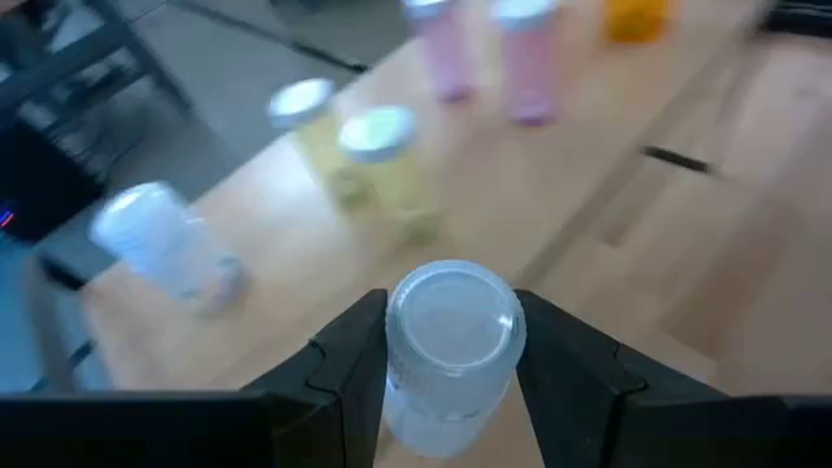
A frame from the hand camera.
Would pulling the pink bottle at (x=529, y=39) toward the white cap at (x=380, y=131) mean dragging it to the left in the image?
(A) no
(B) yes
B
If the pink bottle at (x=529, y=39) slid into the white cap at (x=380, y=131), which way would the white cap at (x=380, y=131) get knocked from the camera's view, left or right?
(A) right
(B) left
B
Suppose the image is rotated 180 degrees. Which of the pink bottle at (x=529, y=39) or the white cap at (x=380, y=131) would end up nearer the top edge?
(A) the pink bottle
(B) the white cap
B
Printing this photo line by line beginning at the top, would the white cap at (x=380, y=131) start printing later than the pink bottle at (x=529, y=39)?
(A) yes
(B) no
A
